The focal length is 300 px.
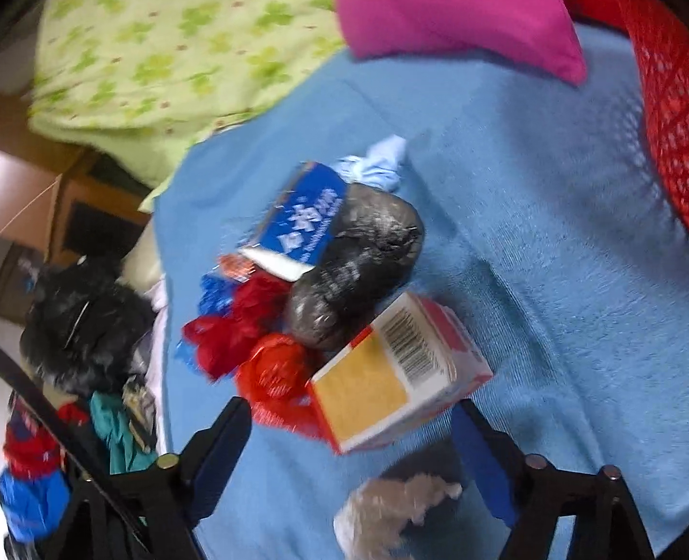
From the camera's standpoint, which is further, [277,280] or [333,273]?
[277,280]

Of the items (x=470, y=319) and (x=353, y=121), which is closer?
(x=470, y=319)

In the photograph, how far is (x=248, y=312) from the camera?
21.0 centimetres

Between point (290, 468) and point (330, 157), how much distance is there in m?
0.301

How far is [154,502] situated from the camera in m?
0.044

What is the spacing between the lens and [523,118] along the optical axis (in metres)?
0.169

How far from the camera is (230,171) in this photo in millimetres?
477

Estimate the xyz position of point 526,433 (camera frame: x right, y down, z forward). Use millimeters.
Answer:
(93, 74, 114)

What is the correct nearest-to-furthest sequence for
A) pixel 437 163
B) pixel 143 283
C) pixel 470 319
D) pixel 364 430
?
pixel 364 430
pixel 470 319
pixel 437 163
pixel 143 283

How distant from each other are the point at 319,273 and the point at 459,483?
0.149m

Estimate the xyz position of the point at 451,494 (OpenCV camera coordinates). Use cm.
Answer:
(5.9, 11.4, 12.2)

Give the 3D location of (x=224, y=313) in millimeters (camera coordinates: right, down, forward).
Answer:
(-100, 26, 232)

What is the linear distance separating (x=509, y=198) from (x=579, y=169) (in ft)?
0.190

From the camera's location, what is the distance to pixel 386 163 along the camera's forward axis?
19.3 cm

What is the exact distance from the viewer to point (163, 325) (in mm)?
551

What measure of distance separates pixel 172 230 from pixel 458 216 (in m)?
0.567

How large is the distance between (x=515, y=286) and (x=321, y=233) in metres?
0.132

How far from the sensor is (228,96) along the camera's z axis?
0.592 meters

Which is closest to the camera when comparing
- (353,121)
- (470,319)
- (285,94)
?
(470,319)

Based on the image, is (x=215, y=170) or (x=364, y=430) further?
(x=215, y=170)

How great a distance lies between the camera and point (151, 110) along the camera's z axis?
1.876ft

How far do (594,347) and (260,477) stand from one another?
0.929ft

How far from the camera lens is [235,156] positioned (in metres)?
0.485
